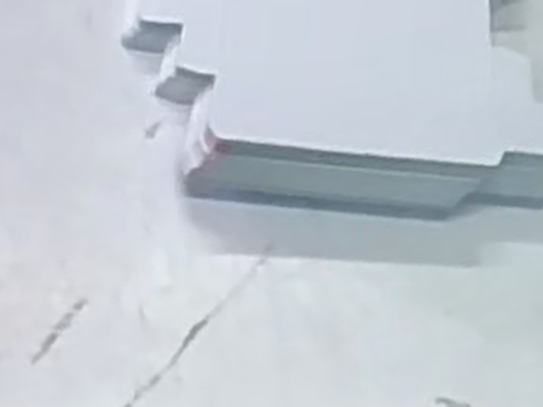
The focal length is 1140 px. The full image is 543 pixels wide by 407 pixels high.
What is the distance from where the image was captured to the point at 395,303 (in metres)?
0.383

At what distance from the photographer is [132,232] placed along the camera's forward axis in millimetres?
394

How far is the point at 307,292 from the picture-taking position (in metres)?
0.384

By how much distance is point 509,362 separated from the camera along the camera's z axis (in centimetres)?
37.1

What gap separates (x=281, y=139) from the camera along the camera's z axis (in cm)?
37.2

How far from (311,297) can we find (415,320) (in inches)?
1.38

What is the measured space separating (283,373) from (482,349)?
0.065m

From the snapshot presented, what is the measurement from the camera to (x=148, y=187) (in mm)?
404

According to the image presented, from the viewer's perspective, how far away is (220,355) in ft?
1.216

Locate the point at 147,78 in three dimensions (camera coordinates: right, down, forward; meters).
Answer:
(-0.047, -0.047, 0.427)

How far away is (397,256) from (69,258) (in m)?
0.111

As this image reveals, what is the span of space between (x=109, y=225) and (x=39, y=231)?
24mm

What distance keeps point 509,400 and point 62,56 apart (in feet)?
0.687

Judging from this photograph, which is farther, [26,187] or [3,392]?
[26,187]

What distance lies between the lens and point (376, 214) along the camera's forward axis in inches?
15.64

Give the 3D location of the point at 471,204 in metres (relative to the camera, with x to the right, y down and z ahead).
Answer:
(0.070, 0.000, 0.399)

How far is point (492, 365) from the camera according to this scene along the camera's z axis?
1.215ft

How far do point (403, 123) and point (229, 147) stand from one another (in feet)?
0.191

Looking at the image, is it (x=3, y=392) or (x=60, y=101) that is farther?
(x=60, y=101)

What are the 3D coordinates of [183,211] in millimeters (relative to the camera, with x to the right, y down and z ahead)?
(-31, 3, 399)
